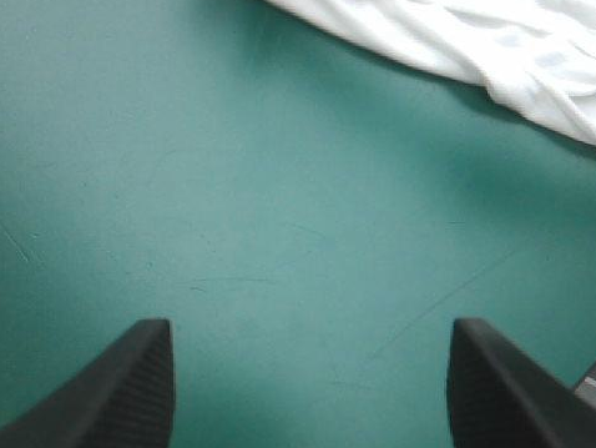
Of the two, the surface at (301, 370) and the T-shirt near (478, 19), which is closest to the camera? the surface at (301, 370)
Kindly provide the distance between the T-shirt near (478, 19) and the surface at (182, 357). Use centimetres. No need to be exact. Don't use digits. thirty-one centimetres
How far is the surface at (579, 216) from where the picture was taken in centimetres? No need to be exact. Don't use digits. forty-one centimetres
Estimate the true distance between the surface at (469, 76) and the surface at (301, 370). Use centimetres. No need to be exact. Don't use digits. twenty-three centimetres
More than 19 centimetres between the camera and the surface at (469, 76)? yes
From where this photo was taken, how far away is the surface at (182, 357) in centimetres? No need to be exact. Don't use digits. thirty-seven centimetres
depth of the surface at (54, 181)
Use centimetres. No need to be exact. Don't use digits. thirty-nine centimetres
